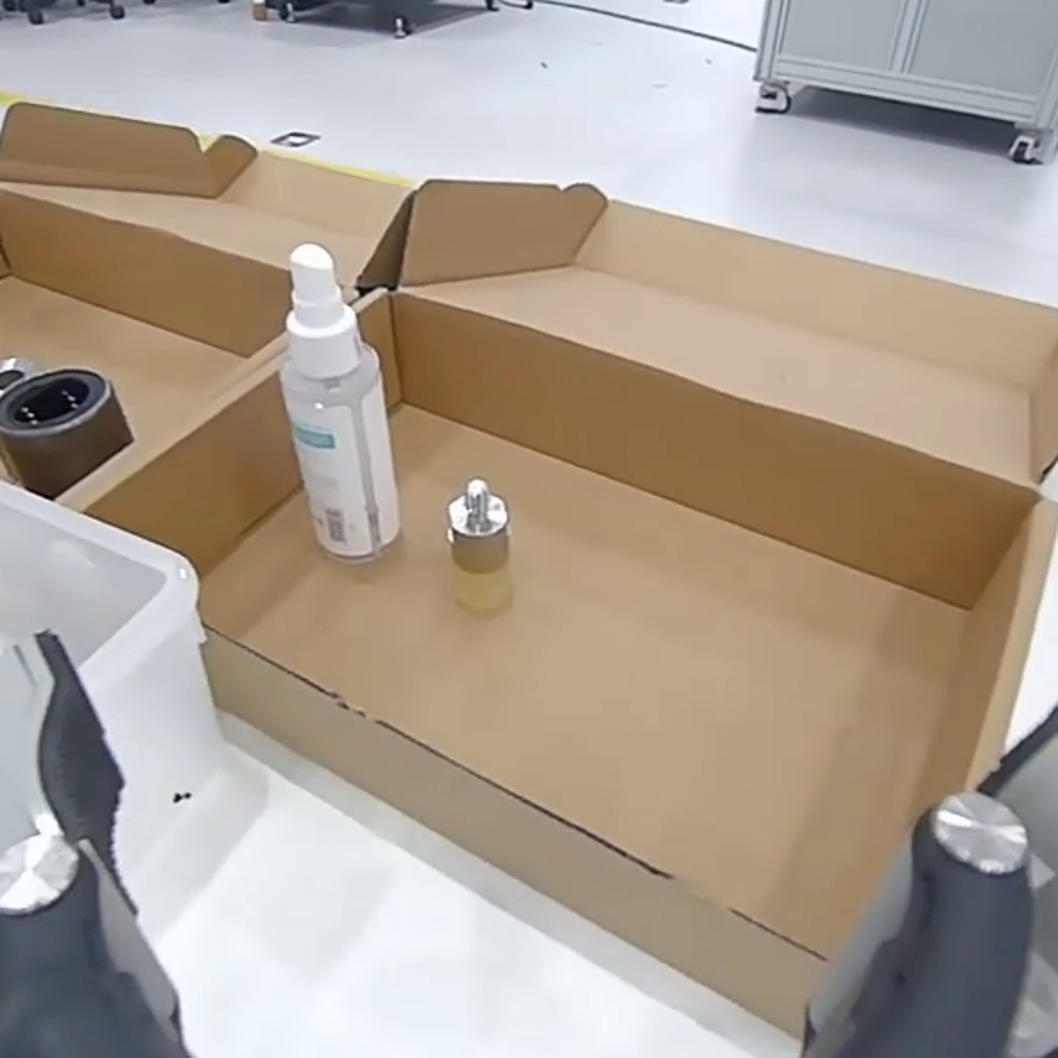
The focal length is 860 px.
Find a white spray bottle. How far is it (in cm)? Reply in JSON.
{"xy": [332, 425], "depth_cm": 34.0}
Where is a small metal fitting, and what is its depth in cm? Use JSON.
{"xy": [484, 546], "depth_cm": 34.9}
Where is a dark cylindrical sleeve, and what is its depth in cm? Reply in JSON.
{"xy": [54, 432], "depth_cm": 35.4}
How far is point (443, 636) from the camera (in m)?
0.364
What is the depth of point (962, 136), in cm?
250.2
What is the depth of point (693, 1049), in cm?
24.9
